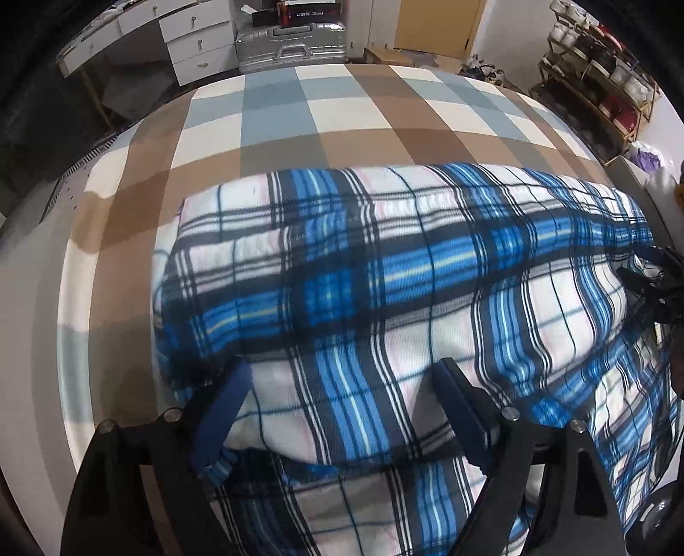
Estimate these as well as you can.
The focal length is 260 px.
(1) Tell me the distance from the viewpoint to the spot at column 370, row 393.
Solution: about 93 millimeters
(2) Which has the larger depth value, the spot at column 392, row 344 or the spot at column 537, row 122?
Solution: the spot at column 537, row 122
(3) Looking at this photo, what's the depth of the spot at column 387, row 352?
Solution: about 96 millimeters
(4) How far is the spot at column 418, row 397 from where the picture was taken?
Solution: about 94 millimeters
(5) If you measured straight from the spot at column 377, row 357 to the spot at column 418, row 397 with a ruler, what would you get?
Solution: about 23 millimeters
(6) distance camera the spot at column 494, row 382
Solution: about 100 millimeters
